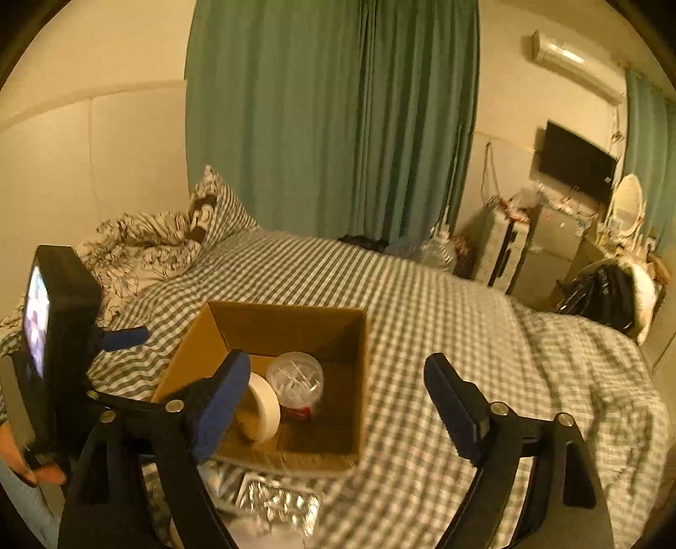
Q1. Find a foil pack and give the pixel.
A1. column 279, row 503

Q2. Depth to the point at column 419, row 114, please. (in centimeters) No need to be exact. Don't use digits.
A2. One hundred sixty-nine centimetres

Q3. Between the point at column 282, row 420 and the point at column 298, row 163, which is at greater depth?
A3. The point at column 298, row 163

